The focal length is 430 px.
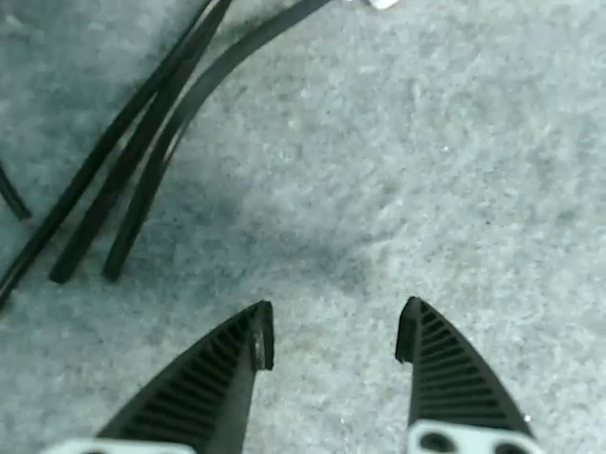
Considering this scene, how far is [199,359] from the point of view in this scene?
9.7 cm

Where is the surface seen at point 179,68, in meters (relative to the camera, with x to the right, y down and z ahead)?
(-0.044, -0.051, 0.139)

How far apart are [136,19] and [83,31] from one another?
18mm

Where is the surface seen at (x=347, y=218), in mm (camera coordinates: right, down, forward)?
(11, -3, 148)

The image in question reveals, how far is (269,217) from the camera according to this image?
147mm

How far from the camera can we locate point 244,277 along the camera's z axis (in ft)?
0.482

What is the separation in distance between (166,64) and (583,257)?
157 mm

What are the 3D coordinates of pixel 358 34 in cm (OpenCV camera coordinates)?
(1.5, -6.6, 14.7)

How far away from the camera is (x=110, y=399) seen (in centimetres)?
14.6

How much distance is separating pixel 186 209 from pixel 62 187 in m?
0.041

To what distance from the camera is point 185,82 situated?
139mm

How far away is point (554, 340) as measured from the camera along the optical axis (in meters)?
0.153

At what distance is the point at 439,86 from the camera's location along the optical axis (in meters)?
0.148

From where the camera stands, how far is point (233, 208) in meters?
0.146

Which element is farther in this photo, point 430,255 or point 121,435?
point 430,255

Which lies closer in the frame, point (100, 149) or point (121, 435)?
point (121, 435)

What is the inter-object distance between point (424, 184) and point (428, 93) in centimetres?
3.2

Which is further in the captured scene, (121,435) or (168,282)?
(168,282)

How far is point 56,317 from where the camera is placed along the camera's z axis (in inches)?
5.68

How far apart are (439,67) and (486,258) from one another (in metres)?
0.069

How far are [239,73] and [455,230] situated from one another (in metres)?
0.092
